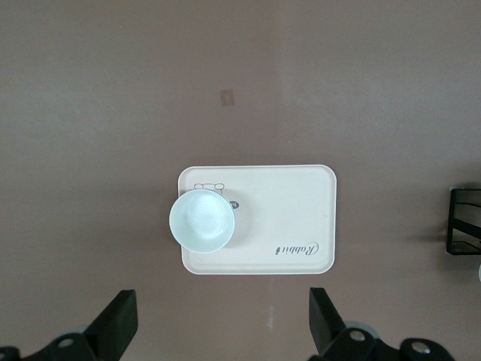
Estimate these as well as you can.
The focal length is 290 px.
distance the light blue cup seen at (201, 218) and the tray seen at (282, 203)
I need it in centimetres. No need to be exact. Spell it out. Sixteen centimetres.
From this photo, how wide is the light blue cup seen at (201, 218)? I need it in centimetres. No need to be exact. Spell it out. Twelve centimetres.
